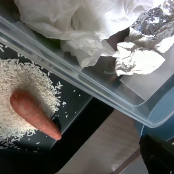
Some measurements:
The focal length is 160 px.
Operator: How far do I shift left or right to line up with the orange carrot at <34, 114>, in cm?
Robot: 3.9 cm to the left
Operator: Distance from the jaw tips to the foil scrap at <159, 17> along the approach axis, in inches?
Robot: about 3.6 in
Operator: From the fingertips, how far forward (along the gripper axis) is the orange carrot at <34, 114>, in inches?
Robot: about 3.4 in
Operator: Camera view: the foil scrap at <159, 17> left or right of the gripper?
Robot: right
